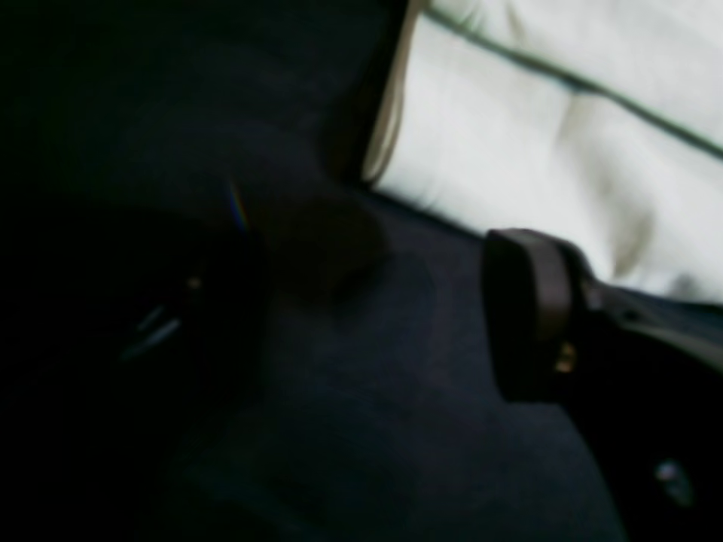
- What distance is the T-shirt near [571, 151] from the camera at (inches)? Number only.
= 5.8
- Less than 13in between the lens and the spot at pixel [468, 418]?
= yes
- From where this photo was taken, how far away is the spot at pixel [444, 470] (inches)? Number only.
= 5.4
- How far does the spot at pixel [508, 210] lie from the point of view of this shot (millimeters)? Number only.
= 143
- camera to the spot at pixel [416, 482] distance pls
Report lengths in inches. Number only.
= 5.3
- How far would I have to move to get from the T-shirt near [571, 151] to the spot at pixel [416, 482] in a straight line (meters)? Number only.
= 0.130
